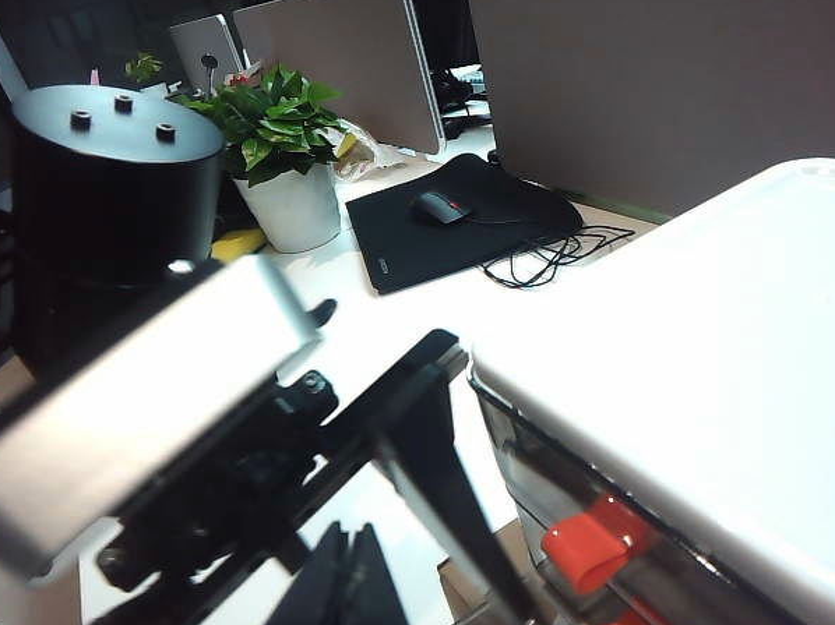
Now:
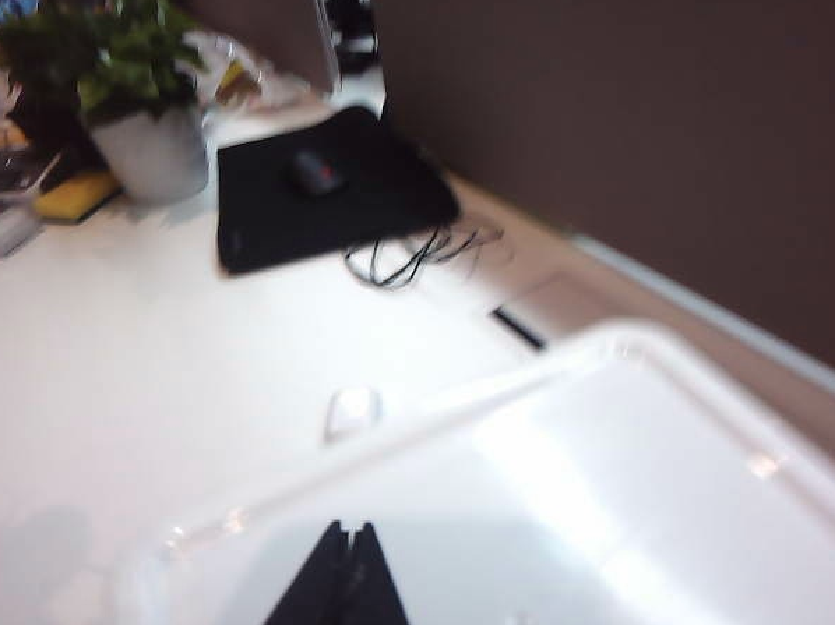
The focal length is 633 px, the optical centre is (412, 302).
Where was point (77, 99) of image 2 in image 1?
[241, 160]
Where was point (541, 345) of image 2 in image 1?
hidden
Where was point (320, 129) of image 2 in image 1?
[438, 173]
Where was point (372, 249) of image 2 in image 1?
[507, 260]
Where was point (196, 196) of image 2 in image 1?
[333, 241]
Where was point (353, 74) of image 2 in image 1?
[451, 138]
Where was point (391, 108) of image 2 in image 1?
[502, 148]
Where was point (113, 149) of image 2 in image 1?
[264, 206]
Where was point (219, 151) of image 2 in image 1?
[347, 203]
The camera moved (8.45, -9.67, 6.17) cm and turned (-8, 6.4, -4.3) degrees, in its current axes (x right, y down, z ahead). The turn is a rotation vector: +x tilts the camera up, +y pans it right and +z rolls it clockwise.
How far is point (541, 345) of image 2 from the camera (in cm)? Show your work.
In image 1: hidden, so can't triangulate
Depth by eye ≈ 56.9 cm
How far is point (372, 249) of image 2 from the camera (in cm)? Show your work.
In image 1: (507, 260)
Lens distortion: small
Without the rotation = (507, 260) rotated by (8, -6.4, 4.3) degrees = (443, 175)
Shift in y = 175 − 249 = -74 px
Pixels from centre = 175 − 302 = -127 px
Depth = (focal length × move down − pixels from centre × move ahead) ÷ shift = (633 × (-9.67) − (-127) × 6.17) ÷ (-74) = (-6121.11 − (-783.59)) ÷ (-74) = -5337.52 ÷ (-74) = 72.1 cm
